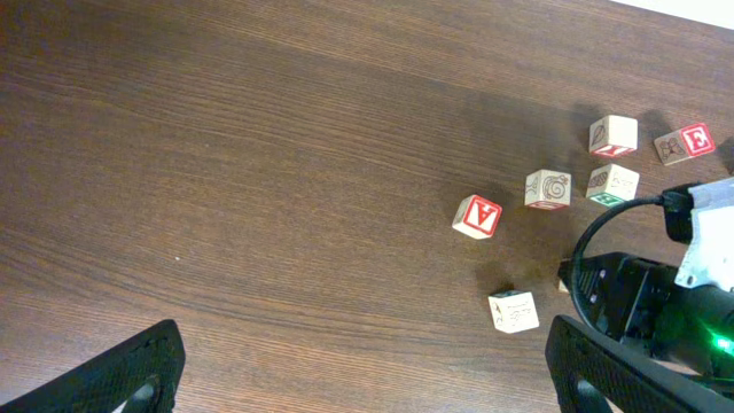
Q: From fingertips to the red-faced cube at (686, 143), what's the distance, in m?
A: about 0.433 metres
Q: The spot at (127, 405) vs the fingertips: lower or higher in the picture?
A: lower
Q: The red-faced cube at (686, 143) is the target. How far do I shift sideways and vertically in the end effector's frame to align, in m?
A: 0.320 metres to the right; 0.033 metres down
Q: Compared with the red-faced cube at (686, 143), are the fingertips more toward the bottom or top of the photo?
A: bottom
